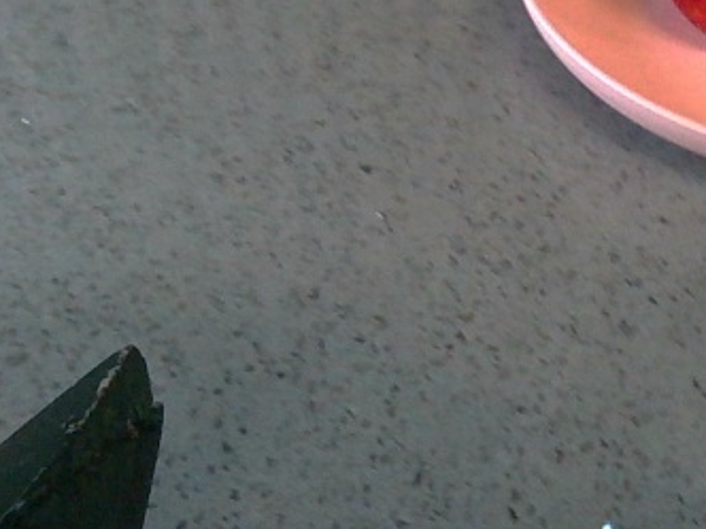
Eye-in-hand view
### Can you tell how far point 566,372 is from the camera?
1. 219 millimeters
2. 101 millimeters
1

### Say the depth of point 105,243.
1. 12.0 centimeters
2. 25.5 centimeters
2

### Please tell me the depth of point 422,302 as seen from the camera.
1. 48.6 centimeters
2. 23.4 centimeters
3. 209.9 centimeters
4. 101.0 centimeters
2

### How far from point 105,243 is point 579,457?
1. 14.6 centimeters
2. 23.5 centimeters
1

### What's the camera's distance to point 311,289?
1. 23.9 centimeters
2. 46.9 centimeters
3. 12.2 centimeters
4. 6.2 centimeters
1

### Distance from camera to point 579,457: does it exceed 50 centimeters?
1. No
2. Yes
1

